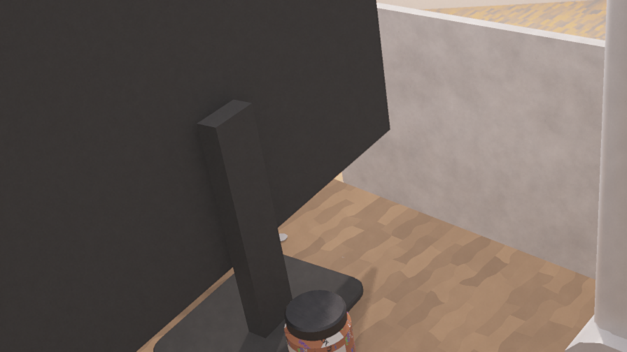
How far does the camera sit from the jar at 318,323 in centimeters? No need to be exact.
roughly 71 centimetres

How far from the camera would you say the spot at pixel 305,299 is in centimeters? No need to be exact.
roughly 75 centimetres

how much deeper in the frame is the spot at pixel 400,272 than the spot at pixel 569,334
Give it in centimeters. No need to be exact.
roughly 13 centimetres

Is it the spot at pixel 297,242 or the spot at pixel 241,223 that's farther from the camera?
the spot at pixel 297,242

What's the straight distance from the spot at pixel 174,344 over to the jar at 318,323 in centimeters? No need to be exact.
roughly 24 centimetres

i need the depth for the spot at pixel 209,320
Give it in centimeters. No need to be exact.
roughly 91 centimetres

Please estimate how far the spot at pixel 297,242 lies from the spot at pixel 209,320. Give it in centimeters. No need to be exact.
roughly 18 centimetres

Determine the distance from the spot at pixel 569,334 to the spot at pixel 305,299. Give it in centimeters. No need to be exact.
roughly 29 centimetres

